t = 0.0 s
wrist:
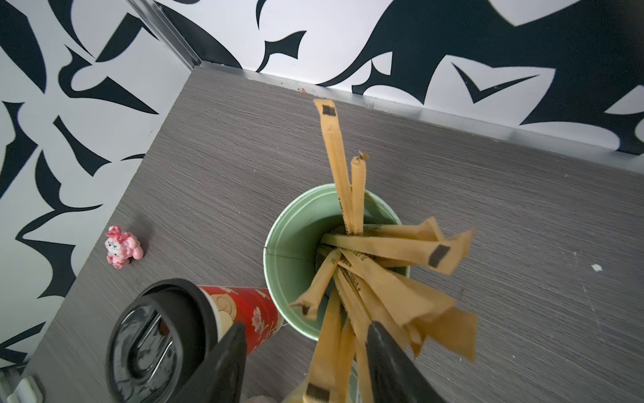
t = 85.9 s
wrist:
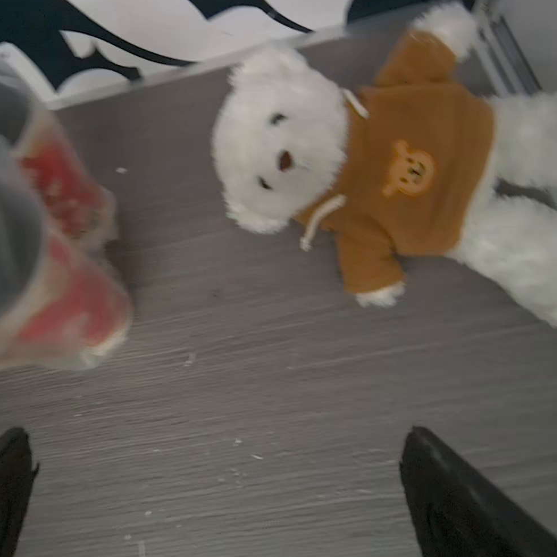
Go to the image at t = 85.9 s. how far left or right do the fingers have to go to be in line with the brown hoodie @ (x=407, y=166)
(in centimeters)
right by 13.7 centimeters
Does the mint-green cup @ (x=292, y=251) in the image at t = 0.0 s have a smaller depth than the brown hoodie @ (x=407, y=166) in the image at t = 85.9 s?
yes
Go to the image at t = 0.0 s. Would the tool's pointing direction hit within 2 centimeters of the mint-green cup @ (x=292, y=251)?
no
